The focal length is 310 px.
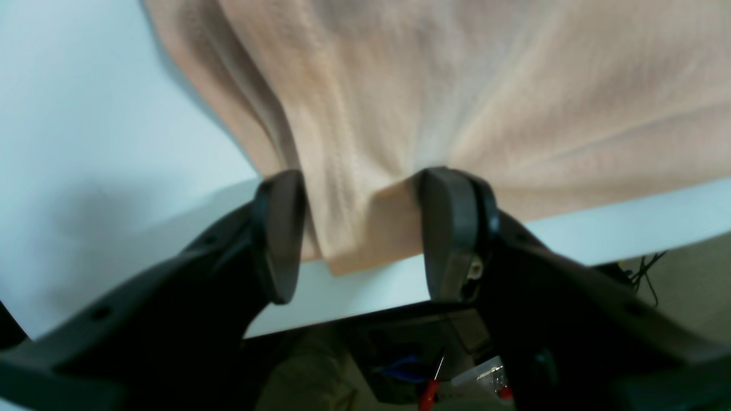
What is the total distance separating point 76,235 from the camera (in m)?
0.186

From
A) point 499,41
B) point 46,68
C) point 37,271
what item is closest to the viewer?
point 499,41

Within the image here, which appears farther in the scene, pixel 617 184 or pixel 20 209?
pixel 20 209

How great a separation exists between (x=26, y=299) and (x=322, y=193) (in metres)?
0.274

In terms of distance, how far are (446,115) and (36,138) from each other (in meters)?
0.204

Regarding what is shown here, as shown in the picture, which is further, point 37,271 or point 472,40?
point 37,271

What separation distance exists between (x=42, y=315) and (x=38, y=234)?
0.295ft

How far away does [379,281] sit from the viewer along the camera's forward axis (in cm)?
15.7

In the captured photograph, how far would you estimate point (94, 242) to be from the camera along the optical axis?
186 mm

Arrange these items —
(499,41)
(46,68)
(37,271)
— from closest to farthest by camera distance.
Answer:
(499,41), (46,68), (37,271)

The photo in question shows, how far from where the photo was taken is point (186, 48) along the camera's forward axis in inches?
4.68

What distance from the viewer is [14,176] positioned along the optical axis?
0.172m

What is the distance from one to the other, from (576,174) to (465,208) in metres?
0.064

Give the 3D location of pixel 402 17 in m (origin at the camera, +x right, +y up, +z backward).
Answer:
(0.010, 0.061, -0.099)

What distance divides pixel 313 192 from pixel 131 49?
0.308 feet

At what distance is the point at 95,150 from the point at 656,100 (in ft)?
0.773

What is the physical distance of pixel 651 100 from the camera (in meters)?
0.099

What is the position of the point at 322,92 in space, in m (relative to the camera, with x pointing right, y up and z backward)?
(-0.018, 0.043, -0.116)

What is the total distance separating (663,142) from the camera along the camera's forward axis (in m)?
0.105

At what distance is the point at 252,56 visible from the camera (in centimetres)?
11.3

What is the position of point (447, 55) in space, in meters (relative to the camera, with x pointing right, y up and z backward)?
(0.025, 0.050, -0.101)

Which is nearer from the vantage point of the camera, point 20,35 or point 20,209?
point 20,35

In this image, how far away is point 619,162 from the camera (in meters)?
0.111
